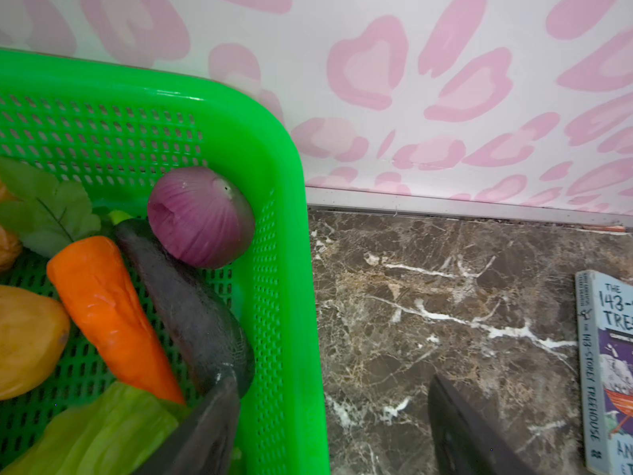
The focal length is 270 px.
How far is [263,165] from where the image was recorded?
196 mm

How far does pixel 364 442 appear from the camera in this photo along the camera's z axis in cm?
21.2

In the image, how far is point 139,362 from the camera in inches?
6.99

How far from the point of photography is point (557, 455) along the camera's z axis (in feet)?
0.779

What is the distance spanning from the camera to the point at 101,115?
187 millimetres

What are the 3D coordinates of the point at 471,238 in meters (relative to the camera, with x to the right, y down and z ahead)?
(0.185, 0.001, 0.308)

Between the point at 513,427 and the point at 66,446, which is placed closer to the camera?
the point at 66,446

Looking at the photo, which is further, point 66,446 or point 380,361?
point 380,361

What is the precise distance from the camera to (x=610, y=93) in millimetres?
210

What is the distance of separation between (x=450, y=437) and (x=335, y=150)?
23.0cm

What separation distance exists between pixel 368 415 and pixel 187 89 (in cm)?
26.6

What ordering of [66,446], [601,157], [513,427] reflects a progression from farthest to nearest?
[601,157] > [513,427] > [66,446]

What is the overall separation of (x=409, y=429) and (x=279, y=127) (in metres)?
0.249

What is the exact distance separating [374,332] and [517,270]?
7.83 inches

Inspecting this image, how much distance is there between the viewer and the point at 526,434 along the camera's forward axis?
0.239m

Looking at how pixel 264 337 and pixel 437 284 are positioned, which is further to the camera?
pixel 437 284

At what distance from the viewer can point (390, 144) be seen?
0.256 m

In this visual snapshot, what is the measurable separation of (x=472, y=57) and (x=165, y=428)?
27.2cm

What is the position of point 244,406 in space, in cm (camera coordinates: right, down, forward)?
(-5.3, 11.8, 20.4)

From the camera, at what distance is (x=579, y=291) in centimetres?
30.3

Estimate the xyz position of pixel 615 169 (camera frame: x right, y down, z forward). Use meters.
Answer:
(0.364, -0.077, 0.304)

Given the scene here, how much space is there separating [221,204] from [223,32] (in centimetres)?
10.0

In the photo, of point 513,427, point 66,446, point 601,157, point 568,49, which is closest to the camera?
point 66,446
